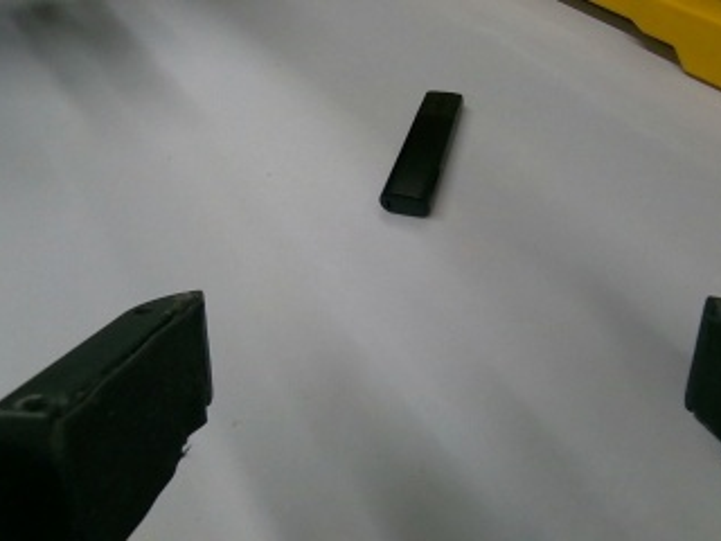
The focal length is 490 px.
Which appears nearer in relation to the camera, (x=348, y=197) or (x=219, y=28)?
(x=348, y=197)

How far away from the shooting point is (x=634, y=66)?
0.202m

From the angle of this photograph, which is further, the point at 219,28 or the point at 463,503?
the point at 219,28

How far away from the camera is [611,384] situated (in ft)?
0.433

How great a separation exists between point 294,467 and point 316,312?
4.8 cm

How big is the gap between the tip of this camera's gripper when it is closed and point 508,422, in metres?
0.047

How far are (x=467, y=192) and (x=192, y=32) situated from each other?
0.192m

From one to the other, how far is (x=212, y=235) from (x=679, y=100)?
192mm

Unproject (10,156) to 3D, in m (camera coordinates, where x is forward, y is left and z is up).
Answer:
(0.237, 0.160, 0.052)

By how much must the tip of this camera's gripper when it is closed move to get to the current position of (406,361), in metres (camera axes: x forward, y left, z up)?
(0.036, 0.003, -0.021)

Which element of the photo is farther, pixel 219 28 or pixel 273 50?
pixel 219 28

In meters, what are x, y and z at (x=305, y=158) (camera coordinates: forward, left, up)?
(0.204, 0.022, 0.046)

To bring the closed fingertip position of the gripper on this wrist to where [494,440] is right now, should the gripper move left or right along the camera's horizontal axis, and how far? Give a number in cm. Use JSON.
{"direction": "right", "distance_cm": 1.9}

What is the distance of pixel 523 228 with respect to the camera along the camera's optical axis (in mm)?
166

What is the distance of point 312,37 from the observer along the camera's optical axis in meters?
0.254

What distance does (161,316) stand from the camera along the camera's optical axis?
0.073 meters

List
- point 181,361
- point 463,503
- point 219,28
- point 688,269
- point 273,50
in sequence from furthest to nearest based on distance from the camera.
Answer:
point 219,28
point 273,50
point 688,269
point 463,503
point 181,361

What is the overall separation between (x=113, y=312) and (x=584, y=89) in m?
0.203

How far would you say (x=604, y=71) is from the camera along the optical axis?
0.667 ft

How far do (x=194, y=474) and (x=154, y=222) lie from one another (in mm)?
102

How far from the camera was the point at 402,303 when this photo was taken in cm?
15.8

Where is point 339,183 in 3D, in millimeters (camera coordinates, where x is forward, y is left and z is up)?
(193, 8, 34)

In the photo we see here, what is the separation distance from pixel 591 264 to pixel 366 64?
0.145 m

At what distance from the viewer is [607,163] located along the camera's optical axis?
0.576ft

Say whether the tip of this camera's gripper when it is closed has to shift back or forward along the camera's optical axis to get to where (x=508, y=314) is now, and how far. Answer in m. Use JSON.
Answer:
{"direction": "forward", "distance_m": 0.038}

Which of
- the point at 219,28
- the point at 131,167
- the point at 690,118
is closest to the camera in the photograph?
the point at 690,118

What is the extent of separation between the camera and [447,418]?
135mm
